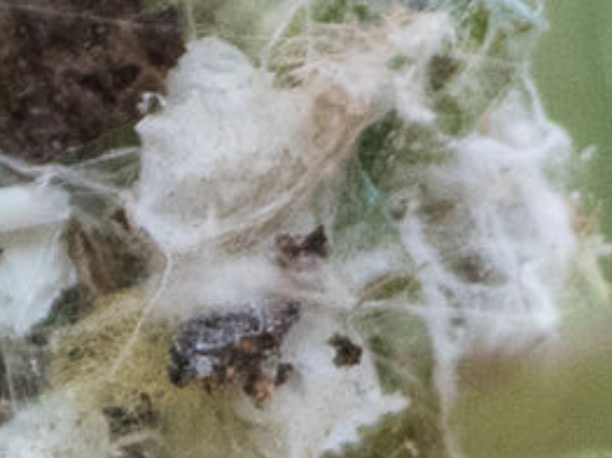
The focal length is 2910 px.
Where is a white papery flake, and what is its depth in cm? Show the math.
Location: (262, 146)
Endpoints: (155, 297), (435, 12)
Size in pixels = sqrt((435 - 155)^2 + (297 - 12)^2) = 400 px
Physical size ≈ 2.4 cm
Depth = focal length * physical size / size in pixels = 2910 * 2.4 / 400 = 17.5 cm
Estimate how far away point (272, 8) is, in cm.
18.0
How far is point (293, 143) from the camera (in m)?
0.174
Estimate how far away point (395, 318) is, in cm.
18.1
